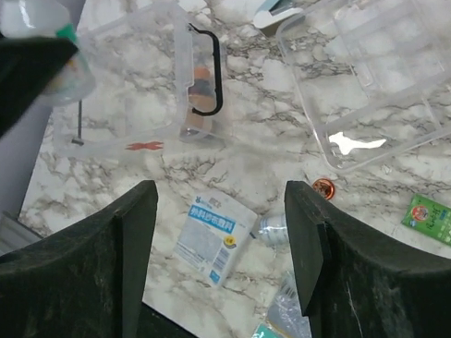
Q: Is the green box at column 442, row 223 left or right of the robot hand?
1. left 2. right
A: 2. right
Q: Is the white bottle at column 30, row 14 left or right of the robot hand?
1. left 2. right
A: 1. left
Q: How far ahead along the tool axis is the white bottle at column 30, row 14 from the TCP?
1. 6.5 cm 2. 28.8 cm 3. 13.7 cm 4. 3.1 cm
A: 3. 13.7 cm
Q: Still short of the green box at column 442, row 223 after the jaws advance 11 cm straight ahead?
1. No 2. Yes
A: 1. No
